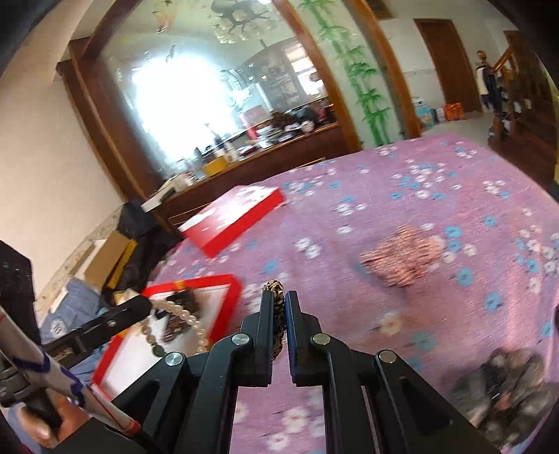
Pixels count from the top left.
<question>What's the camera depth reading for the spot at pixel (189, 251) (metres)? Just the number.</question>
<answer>0.537</answer>
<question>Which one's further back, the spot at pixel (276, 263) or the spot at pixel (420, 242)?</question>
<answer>spot at pixel (276, 263)</answer>
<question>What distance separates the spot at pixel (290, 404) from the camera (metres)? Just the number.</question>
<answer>0.158</answer>
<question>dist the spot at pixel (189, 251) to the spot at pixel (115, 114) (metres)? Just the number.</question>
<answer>1.318</answer>
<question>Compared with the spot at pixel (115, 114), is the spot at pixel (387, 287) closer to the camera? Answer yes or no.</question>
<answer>Yes</answer>
